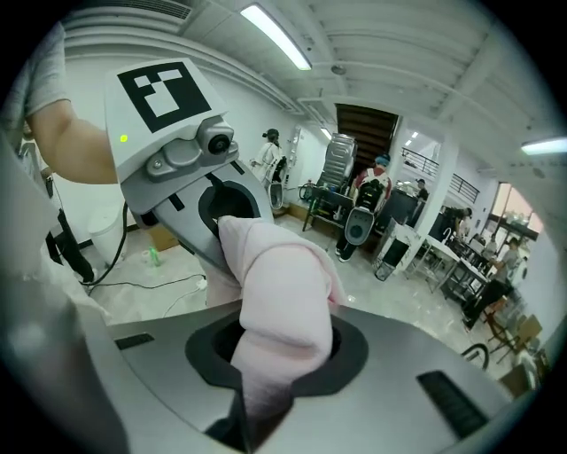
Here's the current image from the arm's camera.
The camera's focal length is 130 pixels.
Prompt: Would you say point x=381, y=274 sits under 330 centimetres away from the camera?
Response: yes

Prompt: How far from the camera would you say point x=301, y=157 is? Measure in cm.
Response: About 434.7 centimetres.

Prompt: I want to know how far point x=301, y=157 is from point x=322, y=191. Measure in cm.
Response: The distance is about 293.6 centimetres.

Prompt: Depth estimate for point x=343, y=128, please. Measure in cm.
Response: I'd estimate 265.2 centimetres.

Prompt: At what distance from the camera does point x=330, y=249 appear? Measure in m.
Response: 2.177 metres from the camera.

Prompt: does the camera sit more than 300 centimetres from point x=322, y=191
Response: no

